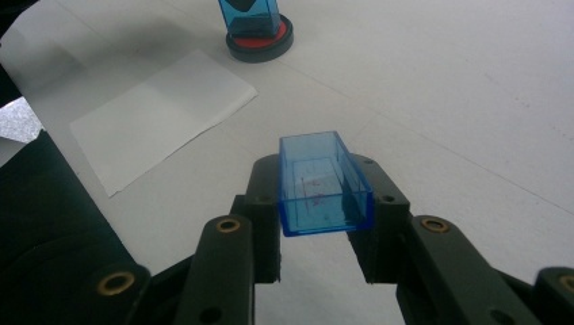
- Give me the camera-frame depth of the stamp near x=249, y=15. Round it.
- It's 27 cm away.
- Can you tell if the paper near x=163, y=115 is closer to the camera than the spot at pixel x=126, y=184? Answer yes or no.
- no
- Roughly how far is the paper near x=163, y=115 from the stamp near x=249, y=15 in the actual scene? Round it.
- Roughly 12 cm in a straight line.
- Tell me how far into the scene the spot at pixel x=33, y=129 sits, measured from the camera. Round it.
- Close to 33 cm.
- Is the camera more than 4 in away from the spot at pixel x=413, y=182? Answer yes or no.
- yes
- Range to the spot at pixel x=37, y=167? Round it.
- Somewhere near 27 cm.
